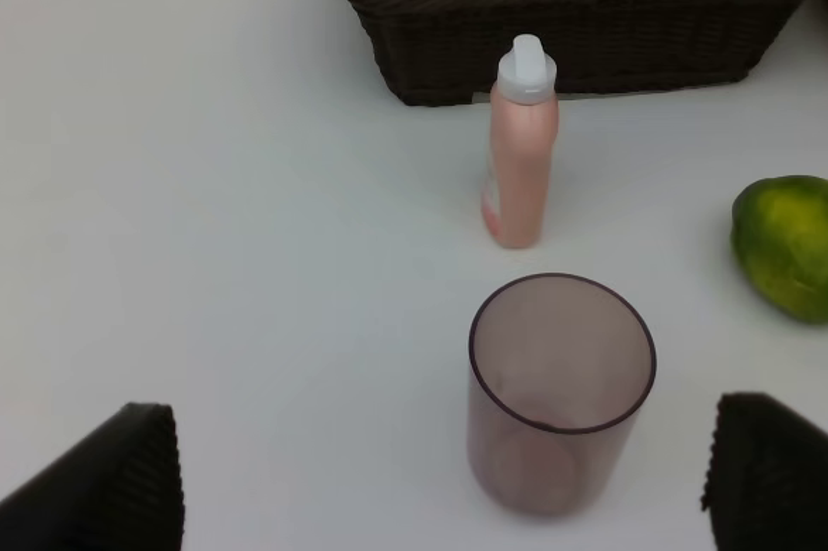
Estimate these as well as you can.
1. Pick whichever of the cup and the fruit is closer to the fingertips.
the cup
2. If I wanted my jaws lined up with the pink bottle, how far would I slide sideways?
right by 0.047 metres
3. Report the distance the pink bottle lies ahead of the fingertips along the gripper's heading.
~0.294 metres
